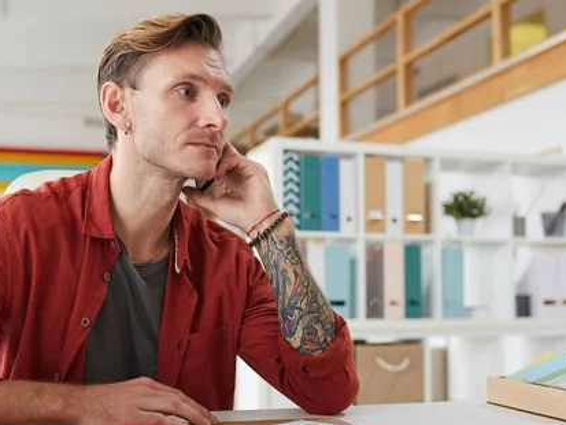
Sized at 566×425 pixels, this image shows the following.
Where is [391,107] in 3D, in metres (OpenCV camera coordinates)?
(1.49, -1.44, 10.16)

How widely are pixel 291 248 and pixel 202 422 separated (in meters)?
0.46

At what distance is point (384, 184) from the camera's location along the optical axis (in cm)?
321

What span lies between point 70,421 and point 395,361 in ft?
7.24

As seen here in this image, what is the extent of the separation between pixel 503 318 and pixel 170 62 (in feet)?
7.94

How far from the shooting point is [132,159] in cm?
149

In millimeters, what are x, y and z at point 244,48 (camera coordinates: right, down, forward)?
(-444, -1883, 8428)

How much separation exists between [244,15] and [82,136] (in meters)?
3.49

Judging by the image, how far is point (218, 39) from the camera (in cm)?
153

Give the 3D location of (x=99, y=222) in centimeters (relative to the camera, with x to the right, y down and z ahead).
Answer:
(-34, 2, 134)

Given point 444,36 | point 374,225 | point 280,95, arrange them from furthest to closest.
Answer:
point 280,95
point 444,36
point 374,225

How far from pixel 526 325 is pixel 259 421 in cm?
254

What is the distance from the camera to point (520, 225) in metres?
3.49

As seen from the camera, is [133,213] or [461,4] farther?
[461,4]

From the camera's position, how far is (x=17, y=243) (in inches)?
49.8

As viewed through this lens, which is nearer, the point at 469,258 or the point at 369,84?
the point at 469,258

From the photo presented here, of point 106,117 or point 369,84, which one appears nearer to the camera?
point 106,117

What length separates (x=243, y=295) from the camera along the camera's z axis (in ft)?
4.80

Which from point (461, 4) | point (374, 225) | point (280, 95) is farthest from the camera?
point (280, 95)

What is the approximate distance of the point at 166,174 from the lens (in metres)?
1.45

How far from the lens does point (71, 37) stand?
8351mm

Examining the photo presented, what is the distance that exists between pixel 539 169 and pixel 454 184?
6.01 feet

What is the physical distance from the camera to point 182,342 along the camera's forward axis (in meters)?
1.37
